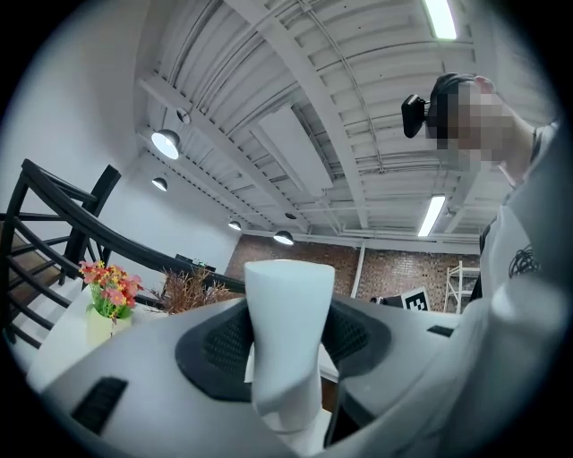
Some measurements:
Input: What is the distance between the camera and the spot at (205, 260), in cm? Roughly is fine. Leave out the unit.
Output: 686
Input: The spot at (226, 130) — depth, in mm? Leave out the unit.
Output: 2723
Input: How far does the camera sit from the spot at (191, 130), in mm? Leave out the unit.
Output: 2810
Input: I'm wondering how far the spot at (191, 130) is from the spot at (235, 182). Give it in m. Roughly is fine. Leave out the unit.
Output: 2.34
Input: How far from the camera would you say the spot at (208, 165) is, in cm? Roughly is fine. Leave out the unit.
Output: 422
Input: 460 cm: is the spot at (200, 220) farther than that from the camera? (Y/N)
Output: Y
